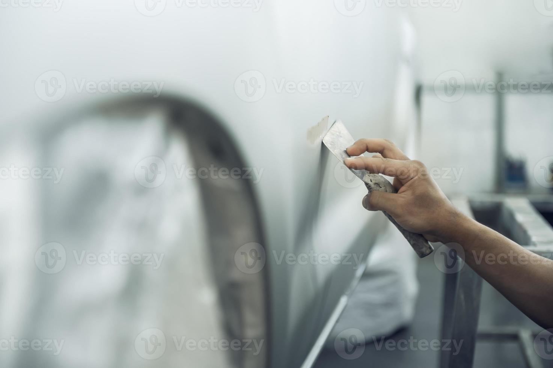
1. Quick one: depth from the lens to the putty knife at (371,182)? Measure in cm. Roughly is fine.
About 84 cm.
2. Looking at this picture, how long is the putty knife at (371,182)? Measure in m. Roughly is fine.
Looks like 0.19 m.
